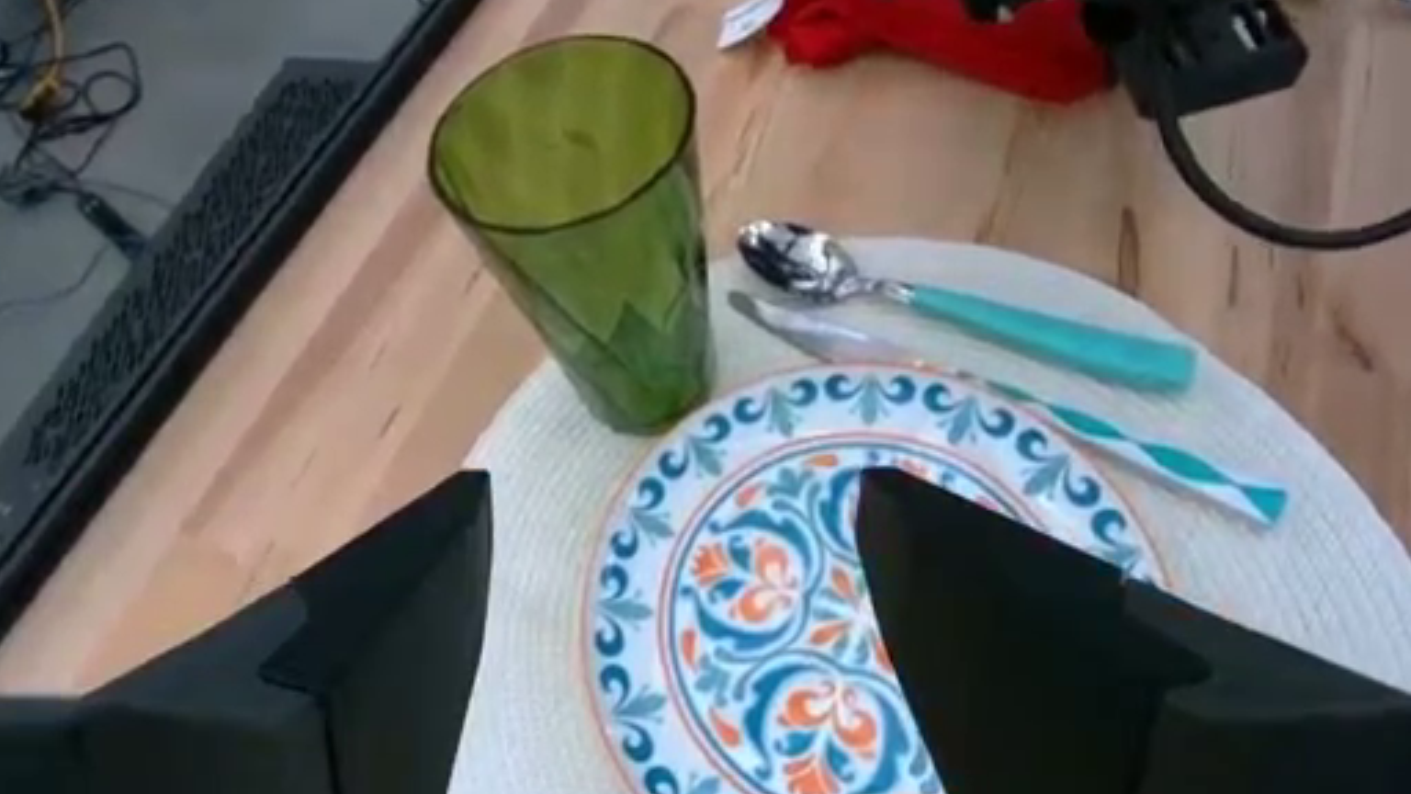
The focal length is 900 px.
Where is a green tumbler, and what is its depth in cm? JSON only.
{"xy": [563, 141], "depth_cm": 34.0}
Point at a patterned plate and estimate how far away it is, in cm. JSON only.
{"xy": [750, 712], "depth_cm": 32.2}
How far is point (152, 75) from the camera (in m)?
2.239
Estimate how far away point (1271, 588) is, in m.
0.309
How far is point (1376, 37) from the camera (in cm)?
43.1
